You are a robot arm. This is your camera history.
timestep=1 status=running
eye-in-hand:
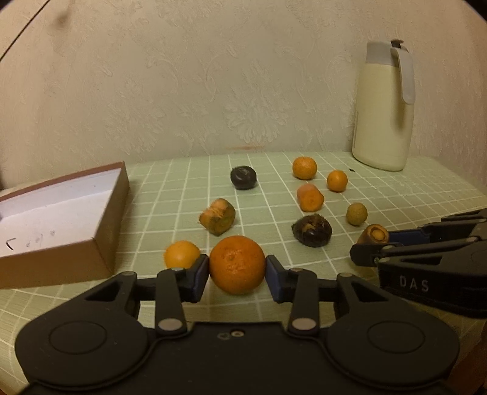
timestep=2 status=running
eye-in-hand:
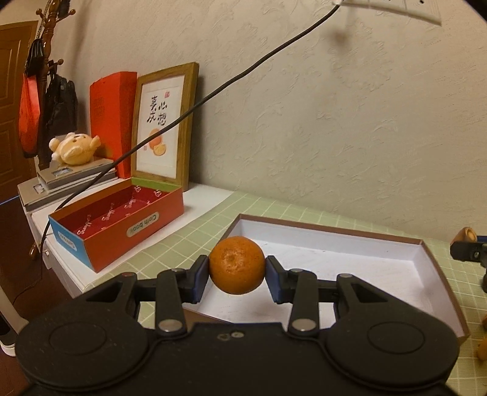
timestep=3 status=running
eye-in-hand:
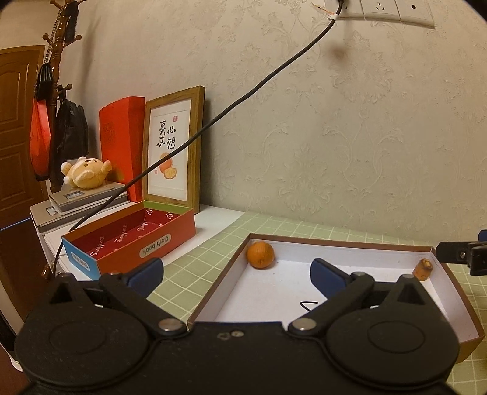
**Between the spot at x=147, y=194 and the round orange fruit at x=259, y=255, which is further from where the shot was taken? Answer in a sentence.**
The spot at x=147, y=194, it's more distant.

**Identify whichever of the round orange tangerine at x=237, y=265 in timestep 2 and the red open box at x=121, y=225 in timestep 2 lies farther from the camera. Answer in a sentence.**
The farther one is the red open box.

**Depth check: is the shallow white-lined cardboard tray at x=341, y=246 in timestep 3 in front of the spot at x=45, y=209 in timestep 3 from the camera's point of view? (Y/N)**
Y

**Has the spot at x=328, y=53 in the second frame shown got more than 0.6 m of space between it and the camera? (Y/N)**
N

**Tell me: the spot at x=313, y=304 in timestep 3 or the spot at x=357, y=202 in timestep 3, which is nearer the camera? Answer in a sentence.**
The closer one is the spot at x=313, y=304 in timestep 3.

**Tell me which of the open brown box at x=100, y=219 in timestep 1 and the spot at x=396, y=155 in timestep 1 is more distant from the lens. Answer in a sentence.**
The more distant is the spot at x=396, y=155 in timestep 1.

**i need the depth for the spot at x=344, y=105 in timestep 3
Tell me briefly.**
0.421 m from the camera.

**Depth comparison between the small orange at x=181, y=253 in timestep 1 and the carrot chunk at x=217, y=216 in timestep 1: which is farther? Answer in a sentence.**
I think the carrot chunk.

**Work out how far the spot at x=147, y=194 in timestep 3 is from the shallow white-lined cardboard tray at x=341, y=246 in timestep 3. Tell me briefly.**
0.629 m or so.

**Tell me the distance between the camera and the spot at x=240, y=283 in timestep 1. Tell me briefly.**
About 0.135 m.

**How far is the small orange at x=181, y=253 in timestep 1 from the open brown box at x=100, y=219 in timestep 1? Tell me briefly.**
Looks like 0.088 m.

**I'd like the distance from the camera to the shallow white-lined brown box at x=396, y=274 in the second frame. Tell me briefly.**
Depth: 0.290 m.

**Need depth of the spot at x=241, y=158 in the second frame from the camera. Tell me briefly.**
Somewhere near 0.586 m.

